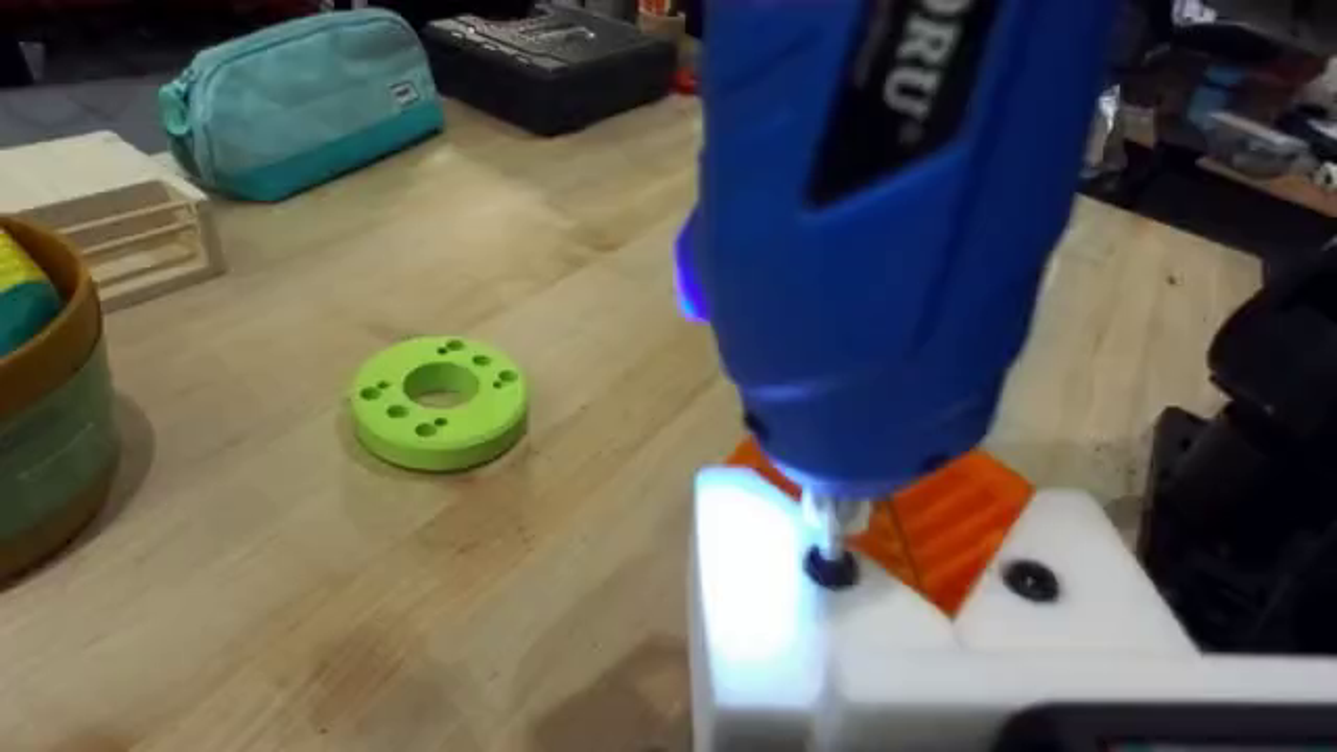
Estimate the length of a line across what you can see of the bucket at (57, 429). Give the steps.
Real size ≈ 12.3 cm
Edge pixels: (59, 237), (59, 548)
Size in the image = 548 − 237 = 311 px
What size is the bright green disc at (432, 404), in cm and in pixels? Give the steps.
Real size ≈ 8.3 cm
Edge pixels: (352, 404), (525, 404)
Size in the image = 525 − 352 = 173 px
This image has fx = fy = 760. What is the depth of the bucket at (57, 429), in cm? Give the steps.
Depth = focal length × real size / size in the image = 760 × 12.3 / 311 = 30.1 cm
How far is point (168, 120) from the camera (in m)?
0.498
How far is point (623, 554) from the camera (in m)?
0.351
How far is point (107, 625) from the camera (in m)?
0.285
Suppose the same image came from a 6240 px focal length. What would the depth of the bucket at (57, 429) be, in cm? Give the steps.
Depth = focal length × real size / size in the image = 6240 × 12.3 / 311 = 246.8 cm
